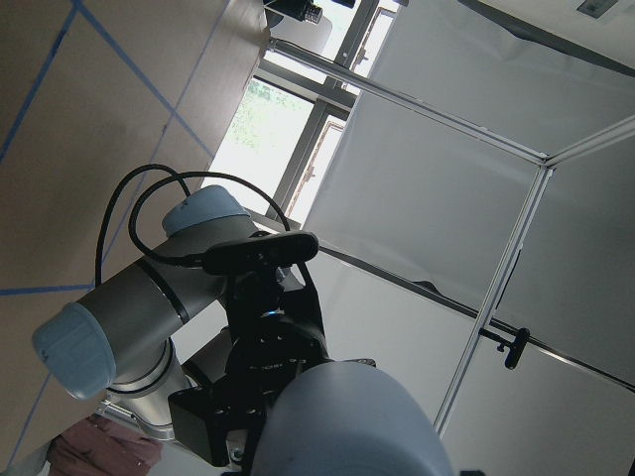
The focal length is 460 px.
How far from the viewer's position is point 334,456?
0.496ft

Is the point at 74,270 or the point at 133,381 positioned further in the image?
the point at 74,270

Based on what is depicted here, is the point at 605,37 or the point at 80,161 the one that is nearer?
the point at 80,161

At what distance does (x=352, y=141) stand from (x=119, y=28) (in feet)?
6.691

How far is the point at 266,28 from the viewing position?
1.284 metres

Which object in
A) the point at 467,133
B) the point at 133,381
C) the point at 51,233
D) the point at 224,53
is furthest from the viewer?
the point at 467,133

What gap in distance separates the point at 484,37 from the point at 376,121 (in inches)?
33.75

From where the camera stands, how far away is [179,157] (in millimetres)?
1091

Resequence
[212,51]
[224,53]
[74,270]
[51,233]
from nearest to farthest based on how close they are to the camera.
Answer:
1. [51,233]
2. [74,270]
3. [212,51]
4. [224,53]

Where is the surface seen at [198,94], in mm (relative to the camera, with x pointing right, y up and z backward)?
(-268, 329, -1041)

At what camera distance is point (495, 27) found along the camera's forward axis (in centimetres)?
275.2

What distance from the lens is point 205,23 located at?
92.2 cm

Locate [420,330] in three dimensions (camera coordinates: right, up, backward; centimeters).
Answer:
(56.9, -50.4, -255.7)

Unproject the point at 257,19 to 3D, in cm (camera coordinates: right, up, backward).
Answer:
(-15.6, 57.2, -119.2)

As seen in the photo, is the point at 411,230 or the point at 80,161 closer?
the point at 80,161

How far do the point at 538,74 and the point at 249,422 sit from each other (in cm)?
303.8

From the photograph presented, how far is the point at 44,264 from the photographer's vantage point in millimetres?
742

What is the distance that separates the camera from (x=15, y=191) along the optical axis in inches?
23.79

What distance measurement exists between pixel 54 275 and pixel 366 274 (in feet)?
6.321

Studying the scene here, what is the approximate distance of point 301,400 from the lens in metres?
0.189

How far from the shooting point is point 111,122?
751 millimetres

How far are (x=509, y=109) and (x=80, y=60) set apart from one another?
2.628 meters

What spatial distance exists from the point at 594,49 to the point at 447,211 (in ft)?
4.493
